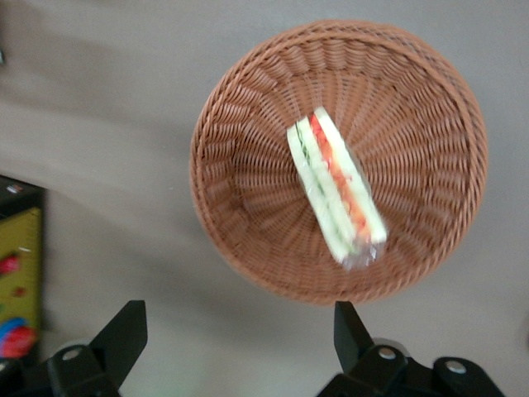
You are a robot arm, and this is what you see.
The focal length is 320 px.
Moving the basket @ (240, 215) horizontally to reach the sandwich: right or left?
right
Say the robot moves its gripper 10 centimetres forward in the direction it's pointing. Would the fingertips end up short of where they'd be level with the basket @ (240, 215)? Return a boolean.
true
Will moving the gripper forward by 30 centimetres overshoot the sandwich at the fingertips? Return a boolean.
true
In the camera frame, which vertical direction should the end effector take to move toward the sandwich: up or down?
up
